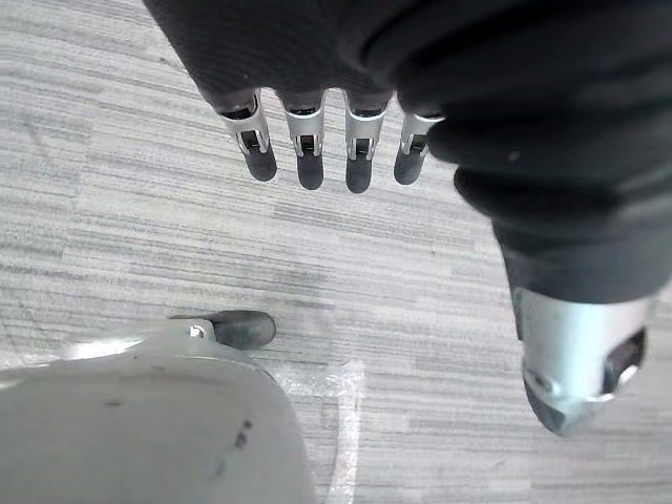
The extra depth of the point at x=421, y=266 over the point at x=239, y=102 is 545 mm.
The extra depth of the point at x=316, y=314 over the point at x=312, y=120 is 460 mm.
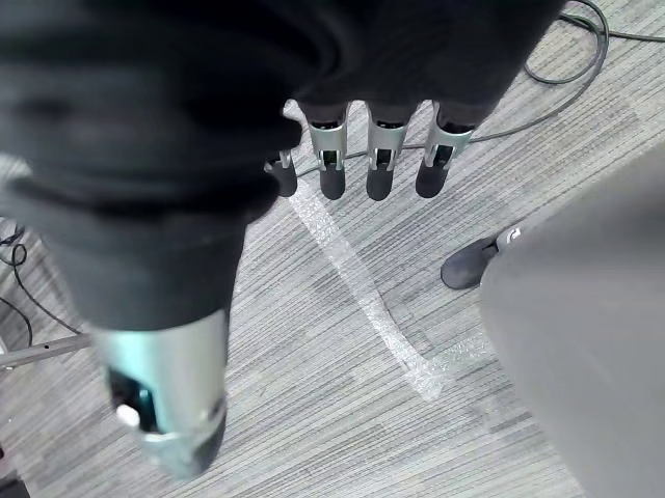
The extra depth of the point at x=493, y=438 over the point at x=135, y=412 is 503 mm.
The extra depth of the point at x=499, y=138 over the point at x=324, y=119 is 418 mm.
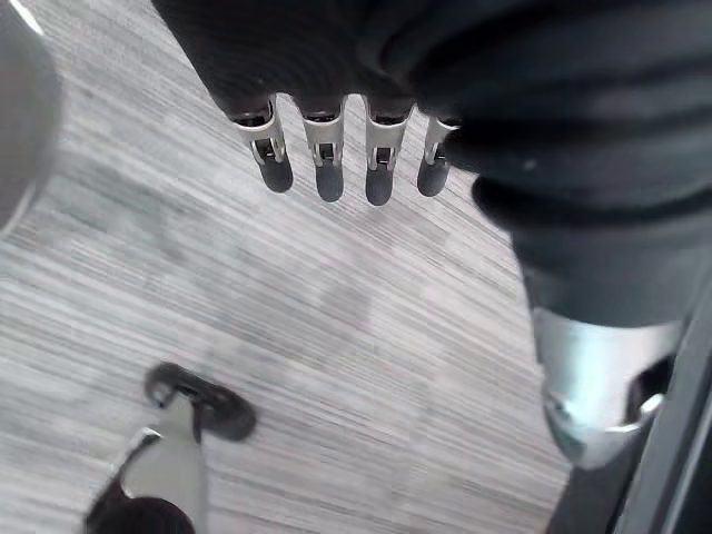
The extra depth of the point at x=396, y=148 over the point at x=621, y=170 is 105 mm.
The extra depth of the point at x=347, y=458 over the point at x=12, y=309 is 156 mm.
